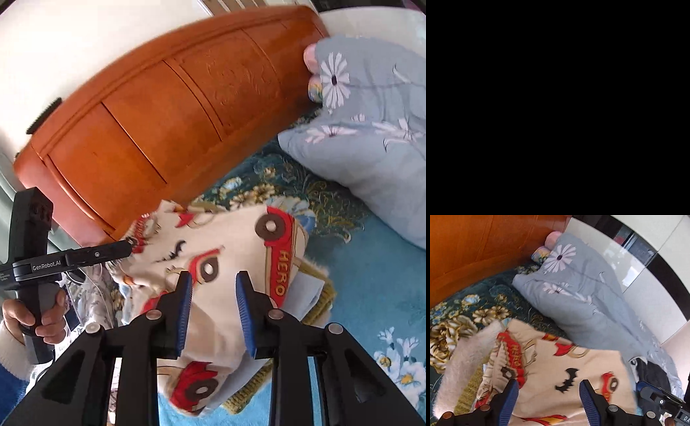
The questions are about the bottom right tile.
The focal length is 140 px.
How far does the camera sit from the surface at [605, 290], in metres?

Approximately 0.796 metres

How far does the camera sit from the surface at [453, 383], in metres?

Approximately 0.150 metres

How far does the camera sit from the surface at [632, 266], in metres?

Approximately 1.260 metres

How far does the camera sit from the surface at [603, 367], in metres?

Approximately 0.193 metres

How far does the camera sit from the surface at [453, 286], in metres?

Approximately 0.417 metres

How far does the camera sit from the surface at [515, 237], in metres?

Approximately 0.579 metres

